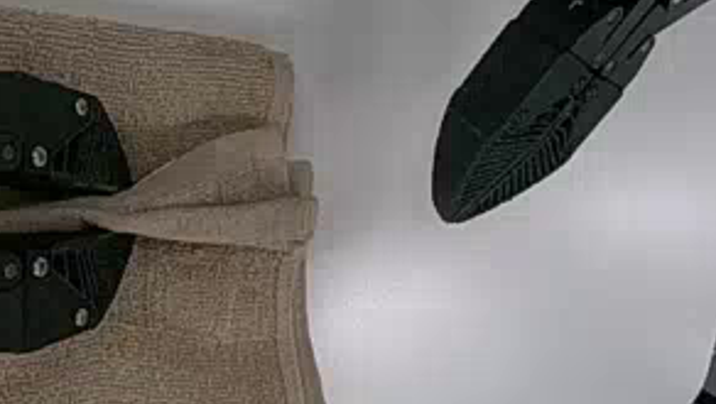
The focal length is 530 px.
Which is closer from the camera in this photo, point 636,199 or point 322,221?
point 322,221

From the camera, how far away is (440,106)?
0.952 feet

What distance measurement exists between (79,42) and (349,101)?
0.123 meters

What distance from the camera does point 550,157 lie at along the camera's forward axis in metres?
0.213

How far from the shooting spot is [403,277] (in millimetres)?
311

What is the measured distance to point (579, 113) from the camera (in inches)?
8.04

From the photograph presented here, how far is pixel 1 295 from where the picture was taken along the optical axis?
0.142 m

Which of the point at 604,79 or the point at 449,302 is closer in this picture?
the point at 604,79

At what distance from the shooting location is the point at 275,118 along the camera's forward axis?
0.739ft

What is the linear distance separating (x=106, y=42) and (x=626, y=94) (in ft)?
1.074

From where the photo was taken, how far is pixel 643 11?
0.186 meters

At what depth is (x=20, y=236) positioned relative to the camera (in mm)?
165

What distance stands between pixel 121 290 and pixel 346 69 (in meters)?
0.141

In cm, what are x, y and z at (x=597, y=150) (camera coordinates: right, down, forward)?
(15.9, -3.4, 37.1)

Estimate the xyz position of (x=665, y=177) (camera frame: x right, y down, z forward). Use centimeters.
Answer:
(23.3, -1.8, 42.6)

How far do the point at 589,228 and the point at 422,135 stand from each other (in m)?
0.175

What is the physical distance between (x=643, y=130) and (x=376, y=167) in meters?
0.225

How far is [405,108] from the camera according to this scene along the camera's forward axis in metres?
0.279

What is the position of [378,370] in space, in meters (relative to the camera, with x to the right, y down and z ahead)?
(0.012, 0.103, 0.323)

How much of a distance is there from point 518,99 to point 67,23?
0.516 feet

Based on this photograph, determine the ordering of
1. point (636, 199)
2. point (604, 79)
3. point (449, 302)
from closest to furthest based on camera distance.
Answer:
point (604, 79) < point (449, 302) < point (636, 199)

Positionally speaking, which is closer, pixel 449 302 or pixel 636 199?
pixel 449 302

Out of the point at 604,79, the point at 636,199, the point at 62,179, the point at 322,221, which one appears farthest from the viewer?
the point at 636,199
